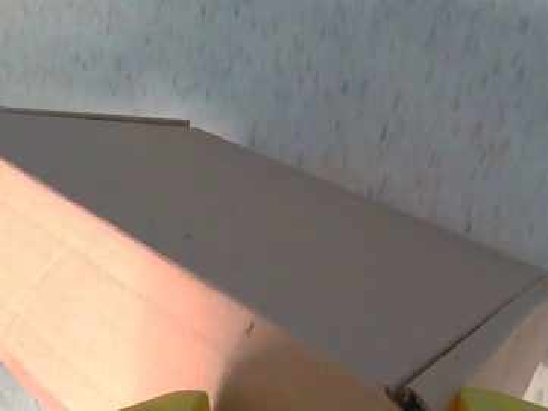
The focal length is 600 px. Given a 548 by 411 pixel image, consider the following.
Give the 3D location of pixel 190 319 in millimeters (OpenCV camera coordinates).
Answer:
(-13, 18, 97)

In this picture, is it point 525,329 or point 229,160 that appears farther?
point 229,160

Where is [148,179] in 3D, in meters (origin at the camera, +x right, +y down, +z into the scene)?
(-0.030, -0.006, 0.143)

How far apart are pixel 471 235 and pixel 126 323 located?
0.430 ft

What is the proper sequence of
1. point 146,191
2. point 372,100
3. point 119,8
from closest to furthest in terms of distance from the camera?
point 146,191, point 372,100, point 119,8

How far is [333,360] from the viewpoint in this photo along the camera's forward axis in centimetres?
8.2

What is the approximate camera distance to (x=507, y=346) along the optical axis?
0.113 meters

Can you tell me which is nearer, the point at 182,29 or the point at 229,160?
the point at 229,160

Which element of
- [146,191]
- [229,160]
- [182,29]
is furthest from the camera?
[182,29]

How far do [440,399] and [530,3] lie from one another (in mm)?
168

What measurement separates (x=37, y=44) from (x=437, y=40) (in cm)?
26.7

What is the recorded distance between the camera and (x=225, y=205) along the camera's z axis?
0.465 feet

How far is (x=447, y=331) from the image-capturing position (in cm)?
10.3

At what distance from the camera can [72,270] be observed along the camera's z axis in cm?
11.6

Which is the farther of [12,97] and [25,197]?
[12,97]

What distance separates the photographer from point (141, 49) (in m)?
0.319

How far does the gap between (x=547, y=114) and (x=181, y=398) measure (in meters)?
0.157

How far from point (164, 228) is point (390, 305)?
4.5 centimetres

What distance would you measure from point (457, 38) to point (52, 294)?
6.51 inches

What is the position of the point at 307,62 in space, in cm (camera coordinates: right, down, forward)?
(1.5, -6.1, 25.3)

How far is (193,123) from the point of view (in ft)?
0.939

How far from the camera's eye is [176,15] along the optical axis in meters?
0.307

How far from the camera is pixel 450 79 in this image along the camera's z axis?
212mm
